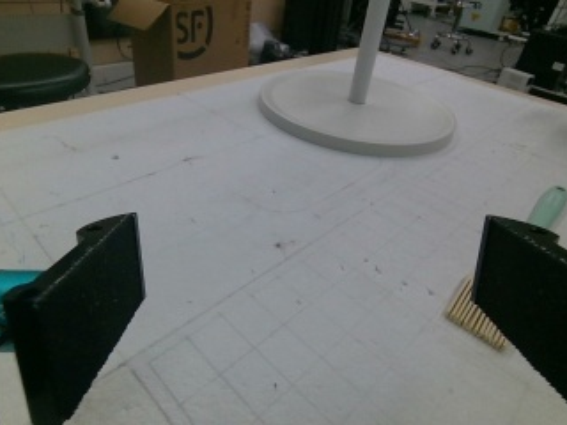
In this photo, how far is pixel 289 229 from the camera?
243 mm

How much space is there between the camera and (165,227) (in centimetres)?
23.0

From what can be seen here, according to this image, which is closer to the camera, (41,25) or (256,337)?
(256,337)

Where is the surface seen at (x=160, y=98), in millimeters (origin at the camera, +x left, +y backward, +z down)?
(129, -397, -119)

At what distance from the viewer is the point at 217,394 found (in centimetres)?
15.1

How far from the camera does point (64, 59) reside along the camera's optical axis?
1079mm

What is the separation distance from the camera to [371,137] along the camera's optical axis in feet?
1.140

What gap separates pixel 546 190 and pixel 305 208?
8.17 inches

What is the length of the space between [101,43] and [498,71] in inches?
120.28

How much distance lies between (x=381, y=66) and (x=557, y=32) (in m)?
2.821

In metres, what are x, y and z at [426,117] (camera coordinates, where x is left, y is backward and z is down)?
(-0.147, -0.403, -0.098)

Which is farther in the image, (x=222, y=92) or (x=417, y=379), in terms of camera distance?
(x=222, y=92)

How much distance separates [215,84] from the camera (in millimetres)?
449

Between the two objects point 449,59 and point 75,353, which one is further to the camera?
point 449,59

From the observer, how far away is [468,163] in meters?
0.351

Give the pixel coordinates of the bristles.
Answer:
[472, 310]

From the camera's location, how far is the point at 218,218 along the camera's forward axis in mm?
243
